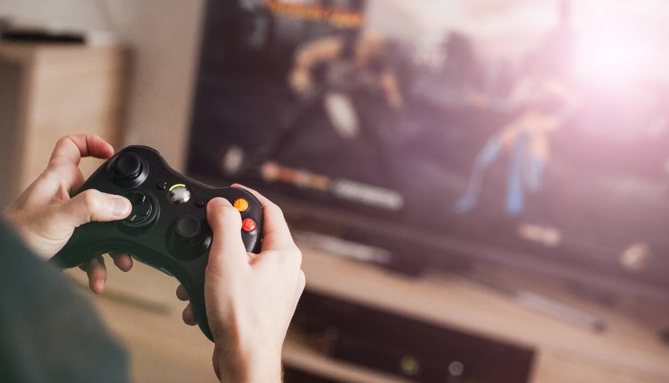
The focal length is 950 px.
Q1. Please tell me the depth of the black game controller @ <160, 222> as seen from the camera.
A1. 66.0 centimetres.

